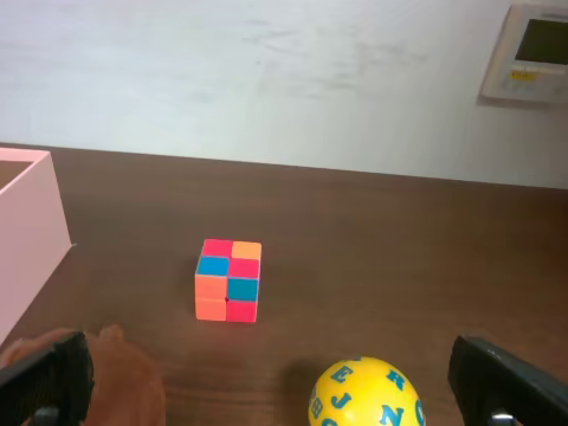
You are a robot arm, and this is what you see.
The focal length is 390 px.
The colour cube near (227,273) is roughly 5 centimeters across.
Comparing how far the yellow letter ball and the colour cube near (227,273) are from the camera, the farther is the colour cube.
